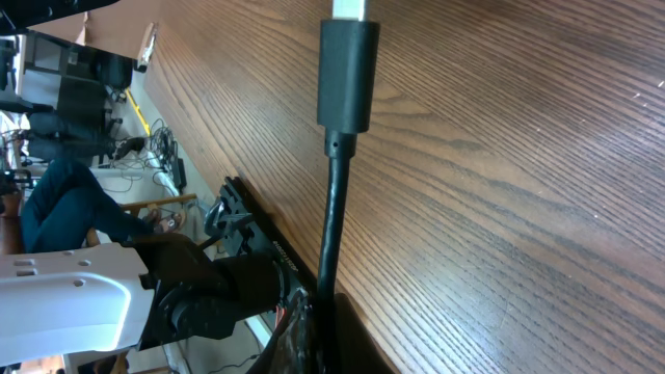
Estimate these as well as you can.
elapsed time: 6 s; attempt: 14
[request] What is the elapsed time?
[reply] 6 s
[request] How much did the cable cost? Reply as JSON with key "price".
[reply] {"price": "can't tell from the photo"}
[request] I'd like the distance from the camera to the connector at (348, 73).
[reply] 7.7 cm
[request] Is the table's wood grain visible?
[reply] Yes, it is.
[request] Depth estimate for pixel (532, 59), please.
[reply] 22.9 cm
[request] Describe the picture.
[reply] A black cable with a metal-tipped plug is held over a brown wooden table, with a white and black robot arm and a seated person's legs in the background.
